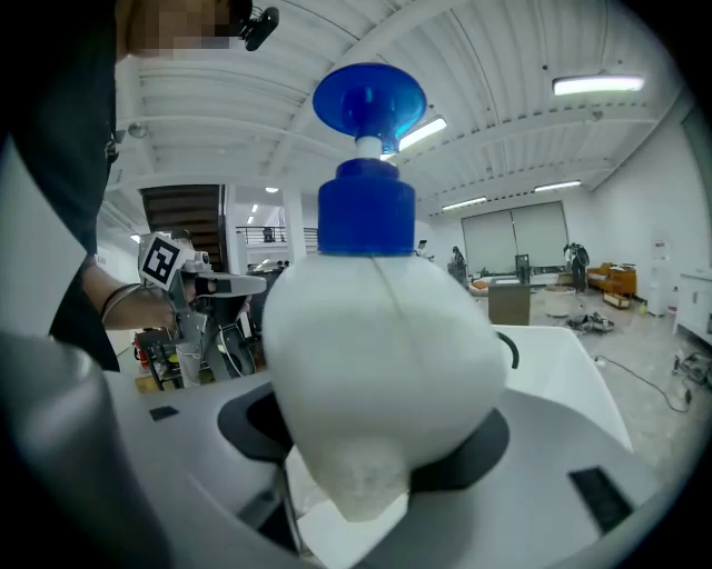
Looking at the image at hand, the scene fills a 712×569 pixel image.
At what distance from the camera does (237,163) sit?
172.7 centimetres

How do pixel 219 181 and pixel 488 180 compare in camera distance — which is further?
pixel 488 180

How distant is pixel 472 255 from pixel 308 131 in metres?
5.857

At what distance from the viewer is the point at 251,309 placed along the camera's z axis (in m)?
2.232

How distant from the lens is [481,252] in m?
4.902

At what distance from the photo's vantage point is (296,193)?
238.8 centimetres

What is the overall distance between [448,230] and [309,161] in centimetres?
520.0

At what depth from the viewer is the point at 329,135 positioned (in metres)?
1.684

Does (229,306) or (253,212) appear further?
(253,212)

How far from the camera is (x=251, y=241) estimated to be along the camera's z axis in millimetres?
7253

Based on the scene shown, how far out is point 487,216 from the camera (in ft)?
14.680

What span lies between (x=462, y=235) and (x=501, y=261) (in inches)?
62.48

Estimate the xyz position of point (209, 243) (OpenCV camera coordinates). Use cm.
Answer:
(-280.3, -76.7, 249.5)

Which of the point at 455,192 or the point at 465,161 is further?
the point at 455,192

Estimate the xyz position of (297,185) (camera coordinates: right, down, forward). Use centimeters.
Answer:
(-99.8, -162.0, 240.3)

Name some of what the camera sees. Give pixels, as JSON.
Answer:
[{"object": "bathtub", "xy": [551, 359]}, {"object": "bottle", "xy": [378, 366]}]

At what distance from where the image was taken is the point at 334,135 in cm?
169.8

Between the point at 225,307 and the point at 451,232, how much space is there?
657.9 cm
